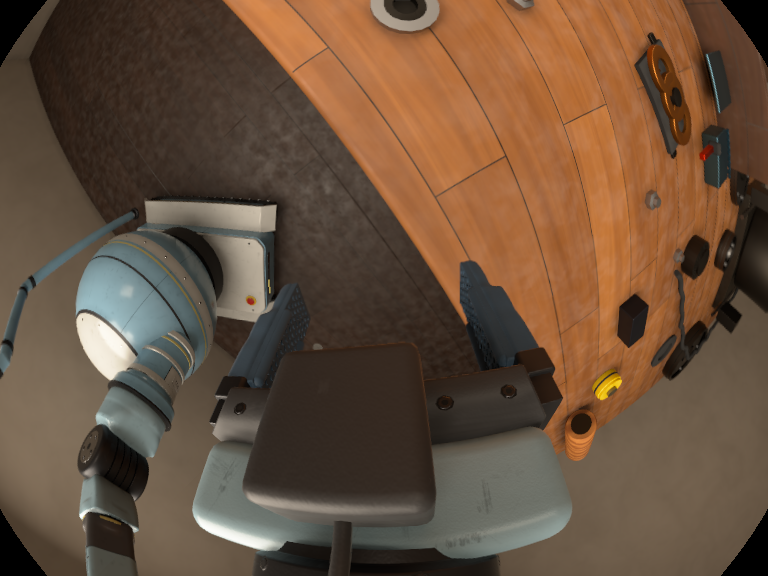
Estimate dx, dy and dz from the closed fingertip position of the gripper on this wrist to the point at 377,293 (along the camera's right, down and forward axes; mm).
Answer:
(-29, 24, 1108)

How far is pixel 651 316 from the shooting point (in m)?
0.451

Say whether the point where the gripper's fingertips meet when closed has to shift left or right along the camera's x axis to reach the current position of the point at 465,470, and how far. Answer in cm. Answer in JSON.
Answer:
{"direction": "right", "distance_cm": 2.0}

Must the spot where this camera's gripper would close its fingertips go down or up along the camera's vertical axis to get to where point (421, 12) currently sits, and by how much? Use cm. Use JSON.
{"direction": "up", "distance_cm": 27.7}

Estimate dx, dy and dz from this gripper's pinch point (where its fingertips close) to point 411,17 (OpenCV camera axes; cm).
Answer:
(2.9, -26.9, 0.7)

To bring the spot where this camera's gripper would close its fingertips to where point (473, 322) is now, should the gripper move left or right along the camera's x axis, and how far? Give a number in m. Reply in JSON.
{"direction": "right", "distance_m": 0.048}

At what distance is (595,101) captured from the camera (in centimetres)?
21.3

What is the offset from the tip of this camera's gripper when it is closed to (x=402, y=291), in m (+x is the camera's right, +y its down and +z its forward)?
(0.090, 0.014, 1.114)

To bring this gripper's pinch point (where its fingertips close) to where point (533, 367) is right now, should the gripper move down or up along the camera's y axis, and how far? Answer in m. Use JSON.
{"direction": "down", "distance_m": 0.024}

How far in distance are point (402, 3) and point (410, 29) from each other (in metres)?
0.041

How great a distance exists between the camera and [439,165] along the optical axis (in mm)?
263

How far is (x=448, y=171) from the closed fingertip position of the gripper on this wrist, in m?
0.184

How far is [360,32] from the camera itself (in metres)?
0.180

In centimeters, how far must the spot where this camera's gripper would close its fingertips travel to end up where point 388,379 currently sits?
11.2

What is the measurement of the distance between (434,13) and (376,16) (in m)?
0.059

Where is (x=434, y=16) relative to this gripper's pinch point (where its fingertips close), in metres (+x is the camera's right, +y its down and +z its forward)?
(0.053, -0.274, 0.007)

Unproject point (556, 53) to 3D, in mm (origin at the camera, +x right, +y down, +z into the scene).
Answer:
(209, -284, 184)

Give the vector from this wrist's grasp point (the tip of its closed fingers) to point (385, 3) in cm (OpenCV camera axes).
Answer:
(0.4, -28.3, -0.3)

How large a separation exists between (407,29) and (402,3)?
0.135 ft

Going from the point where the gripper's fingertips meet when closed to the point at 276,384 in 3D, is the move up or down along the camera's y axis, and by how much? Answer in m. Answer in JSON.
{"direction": "down", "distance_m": 0.017}
